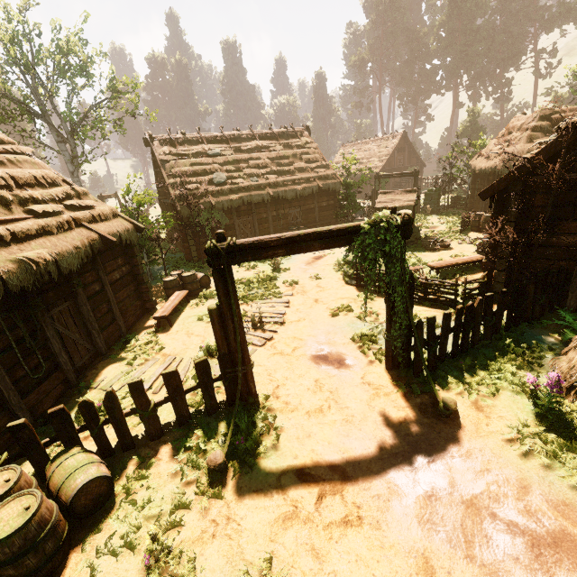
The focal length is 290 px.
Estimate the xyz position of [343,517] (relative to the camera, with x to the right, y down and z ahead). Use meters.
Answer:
(0.82, 3.38, 4.27)

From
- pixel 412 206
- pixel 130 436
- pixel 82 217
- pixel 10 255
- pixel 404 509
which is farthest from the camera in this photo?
pixel 412 206

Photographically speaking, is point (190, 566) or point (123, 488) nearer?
point (190, 566)

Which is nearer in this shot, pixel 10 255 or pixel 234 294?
pixel 234 294

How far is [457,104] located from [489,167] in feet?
165

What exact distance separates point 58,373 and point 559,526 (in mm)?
10102

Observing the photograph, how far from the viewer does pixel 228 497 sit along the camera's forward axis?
181 inches

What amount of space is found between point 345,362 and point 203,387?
3.59m

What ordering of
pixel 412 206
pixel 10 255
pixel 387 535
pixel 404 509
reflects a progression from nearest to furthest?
pixel 387 535 → pixel 404 509 → pixel 10 255 → pixel 412 206

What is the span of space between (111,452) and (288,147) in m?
22.3

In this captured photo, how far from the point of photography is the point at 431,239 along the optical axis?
16.0 metres

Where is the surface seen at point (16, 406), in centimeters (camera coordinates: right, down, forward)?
(-584, 253, 620)

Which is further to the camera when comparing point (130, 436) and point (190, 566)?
point (130, 436)

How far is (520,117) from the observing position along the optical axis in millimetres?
19141

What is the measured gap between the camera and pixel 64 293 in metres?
7.87

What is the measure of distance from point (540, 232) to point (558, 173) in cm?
136

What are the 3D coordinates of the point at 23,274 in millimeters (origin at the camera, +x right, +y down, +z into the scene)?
(-5829, -308, 6355)

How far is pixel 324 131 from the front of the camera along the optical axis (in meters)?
77.9

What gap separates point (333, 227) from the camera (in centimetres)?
533

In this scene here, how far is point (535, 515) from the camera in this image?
3904 millimetres

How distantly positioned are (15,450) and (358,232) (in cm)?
836

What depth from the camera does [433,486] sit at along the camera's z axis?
451cm

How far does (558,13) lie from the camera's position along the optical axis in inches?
1694
